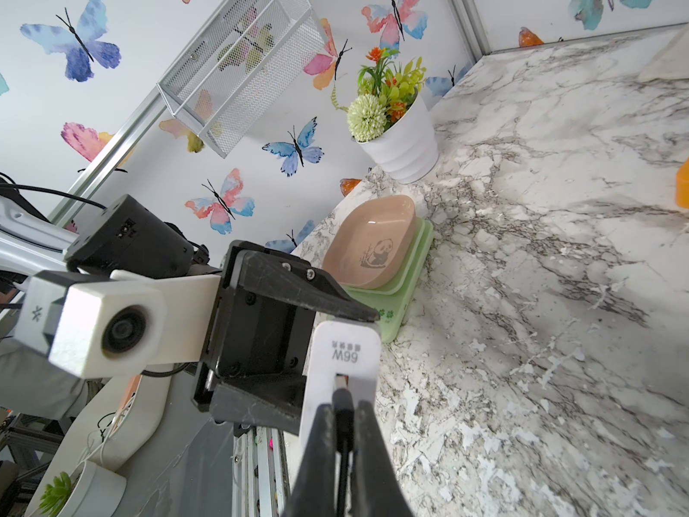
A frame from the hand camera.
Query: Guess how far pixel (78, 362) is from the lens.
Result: About 9.4 cm.
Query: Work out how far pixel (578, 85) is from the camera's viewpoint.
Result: Its depth is about 41.8 cm.
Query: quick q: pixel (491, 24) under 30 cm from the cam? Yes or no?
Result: no
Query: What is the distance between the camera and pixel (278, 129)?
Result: Pixel (278, 129) sits about 65.5 cm away.
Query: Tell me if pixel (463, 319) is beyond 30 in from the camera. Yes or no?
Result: no
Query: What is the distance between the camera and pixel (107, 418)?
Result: It's roughly 79.2 cm from the lens.
